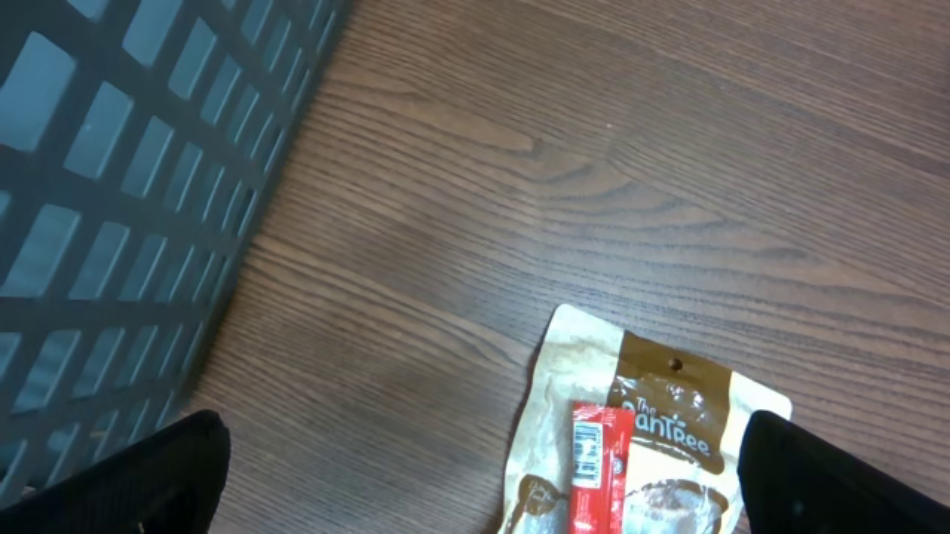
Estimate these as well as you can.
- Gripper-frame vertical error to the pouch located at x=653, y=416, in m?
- The TCP, moving up or down in the gripper's frame to center on the pouch located at x=653, y=416, needs to go 0.120 meters down.
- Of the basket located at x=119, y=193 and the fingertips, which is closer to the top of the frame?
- The basket located at x=119, y=193 is closer to the top edge than the fingertips.
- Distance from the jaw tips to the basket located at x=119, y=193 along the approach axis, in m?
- For the fingertips to be even with the basket located at x=119, y=193, the arm must advance 0.075 meters.
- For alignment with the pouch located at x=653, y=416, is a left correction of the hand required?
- no
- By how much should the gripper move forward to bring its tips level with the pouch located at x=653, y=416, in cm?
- Moving straight along its axis, the tool tip reaches the level of the pouch located at x=653, y=416 after 13.4 centimeters.
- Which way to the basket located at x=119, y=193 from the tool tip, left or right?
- To center on the basket located at x=119, y=193, the arm must translate left.
